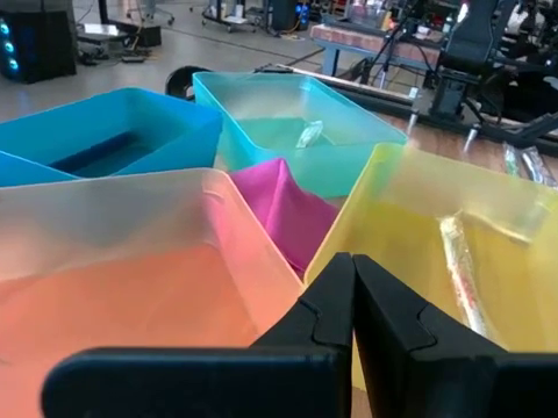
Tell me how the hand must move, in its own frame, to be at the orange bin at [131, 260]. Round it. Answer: Measured from the fingertips in gripper coordinates, the orange bin at [131, 260] lies 17 cm to the left, 9 cm down and 19 cm forward.
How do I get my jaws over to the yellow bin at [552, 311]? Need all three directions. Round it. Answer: 20 cm to the right, 14 cm down and 18 cm forward in the gripper frame.
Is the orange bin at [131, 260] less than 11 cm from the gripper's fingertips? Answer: No.
